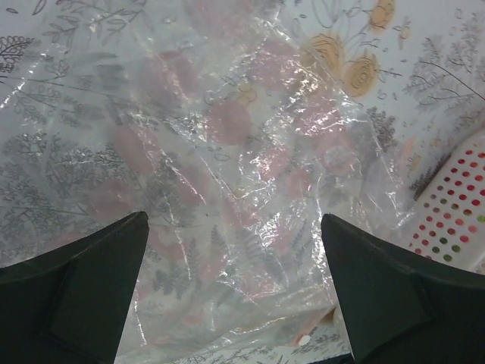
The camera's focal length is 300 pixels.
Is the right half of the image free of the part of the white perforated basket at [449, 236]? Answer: No
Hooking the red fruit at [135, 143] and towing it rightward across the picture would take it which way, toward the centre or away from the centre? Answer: Toward the centre
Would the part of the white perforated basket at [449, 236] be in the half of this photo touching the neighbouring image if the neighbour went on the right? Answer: Yes
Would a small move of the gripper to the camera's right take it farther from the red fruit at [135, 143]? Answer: Yes
